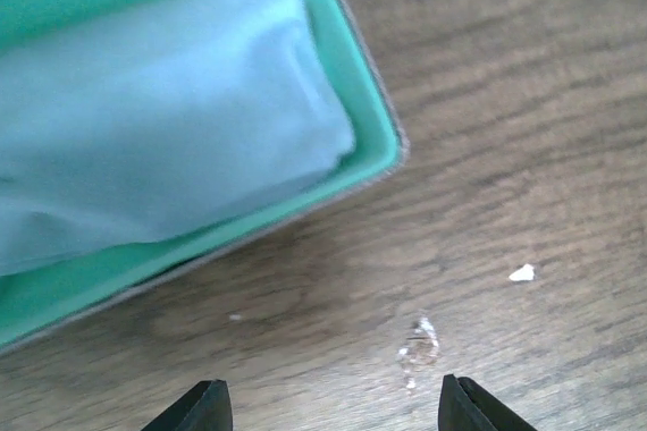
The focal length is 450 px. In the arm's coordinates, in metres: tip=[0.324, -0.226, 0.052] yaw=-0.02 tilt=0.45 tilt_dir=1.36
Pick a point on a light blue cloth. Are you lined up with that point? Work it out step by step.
Light blue cloth: at (145, 123)
Spot straight below the gripper: (323, 355)
Error right in the image ≈ -0.050 m
Error up in the image ≈ 0.069 m
Image right, in the arm's axes = (cos(yaw), sin(yaw)) = (cos(-0.02), sin(-0.02)) = (1.000, -0.020)
Image up, in the arm's axes = (-sin(yaw), cos(yaw)) = (0.020, 1.000)
Move = error right · image right + error up · image up = -0.050 · (1.000, -0.020) + 0.069 · (0.020, 1.000) = (-0.049, 0.070) m
New position = tip + move = (0.324, -0.226) + (-0.049, 0.070) = (0.275, -0.156) m
Length of the move = √((-0.049)² + 0.070²) = 0.085 m
Lined up (within 0.02 m)? 0.085 ≥ 0.02, so no
